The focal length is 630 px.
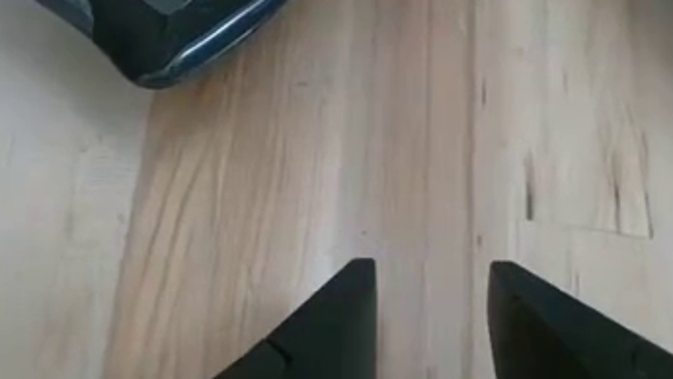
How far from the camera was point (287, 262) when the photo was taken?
142 mm

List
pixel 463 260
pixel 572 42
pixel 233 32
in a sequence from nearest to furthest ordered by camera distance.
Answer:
pixel 233 32 < pixel 463 260 < pixel 572 42

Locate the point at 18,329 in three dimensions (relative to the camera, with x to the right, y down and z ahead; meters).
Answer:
(-0.061, 0.027, 0.126)

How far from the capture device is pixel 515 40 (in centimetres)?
17.3

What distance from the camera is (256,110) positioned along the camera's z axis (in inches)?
5.89

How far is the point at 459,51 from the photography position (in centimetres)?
16.7

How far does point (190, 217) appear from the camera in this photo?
0.139m

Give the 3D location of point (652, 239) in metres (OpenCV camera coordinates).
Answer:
(0.086, 0.013, 0.167)

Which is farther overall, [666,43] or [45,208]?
[666,43]

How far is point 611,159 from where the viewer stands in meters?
0.170

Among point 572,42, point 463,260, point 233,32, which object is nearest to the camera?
point 233,32

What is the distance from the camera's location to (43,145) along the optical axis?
5.36 inches

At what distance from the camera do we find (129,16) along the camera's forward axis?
5.18 inches

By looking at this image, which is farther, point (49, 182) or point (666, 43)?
point (666, 43)

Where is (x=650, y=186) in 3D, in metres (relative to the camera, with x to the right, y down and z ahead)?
(0.087, -0.001, 0.171)

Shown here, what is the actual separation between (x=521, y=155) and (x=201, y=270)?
86 mm

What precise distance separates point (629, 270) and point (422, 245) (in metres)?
0.058

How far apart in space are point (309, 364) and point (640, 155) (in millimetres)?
140

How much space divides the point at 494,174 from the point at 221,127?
69mm

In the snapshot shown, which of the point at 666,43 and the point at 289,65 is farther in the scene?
the point at 666,43

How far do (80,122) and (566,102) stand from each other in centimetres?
12.3

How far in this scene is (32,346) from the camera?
0.413 ft
